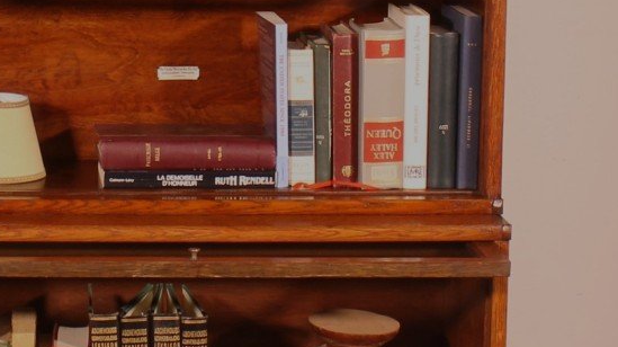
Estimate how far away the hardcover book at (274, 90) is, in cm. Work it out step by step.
Endpoints: (271, 12), (281, 190)
True size ≈ 30.2 cm
Apparent size = √((281 − 271)² + (190 − 12)²) = 178 px
Focal length ≈ 1430 px
Distance from the camera = focal length × true size / apparent size = 1430 × 30.2 / 178 = 242.6 cm
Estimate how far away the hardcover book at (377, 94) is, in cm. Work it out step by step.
Endpoints: (379, 21), (382, 190)
True size ≈ 28.5 cm
Apparent size = √((382 − 379)² + (190 − 21)²) = 169 px
Distance from the camera = focal length × true size / apparent size = 1430 × 28.5 / 169 = 241.2 cm
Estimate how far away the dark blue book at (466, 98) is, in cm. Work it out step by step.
Endpoints: (462, 6), (462, 190)
True size ≈ 30.8 cm
Apparent size = 190 − 6 = 184 px
Distance from the camera = focal length × true size / apparent size = 1430 × 30.8 / 184 = 239.4 cm
